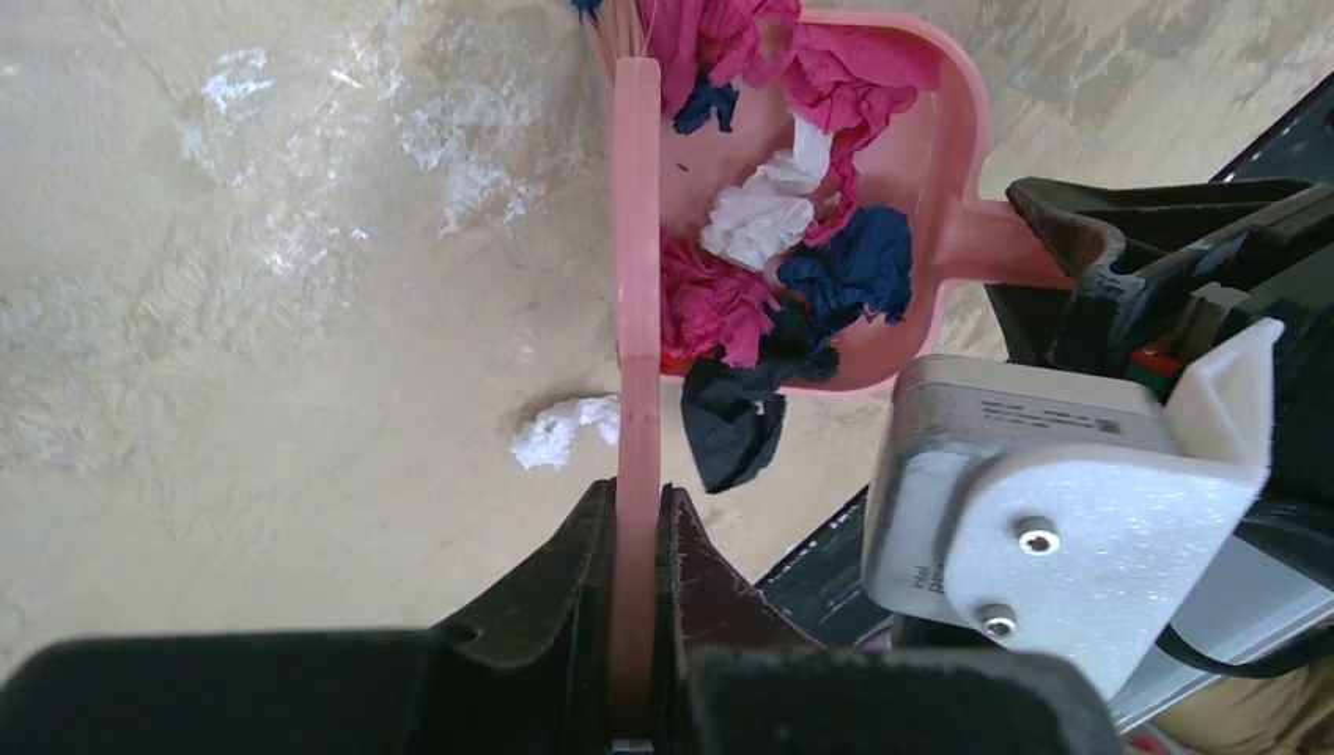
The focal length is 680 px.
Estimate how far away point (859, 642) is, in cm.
48.5
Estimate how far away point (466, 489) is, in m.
0.328
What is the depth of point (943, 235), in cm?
22.9
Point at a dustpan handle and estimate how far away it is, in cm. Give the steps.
Position in the image: (993, 247)
Edges: (1006, 283), (1013, 211)
Size in the image = sqrt((1013 - 1006)**2 + (283 - 211)**2) = 72 px
True size ~ 2.4 cm
Distance from the camera = focal length * true size / size in the image = 680 * 2.4 / 72 = 22.7 cm
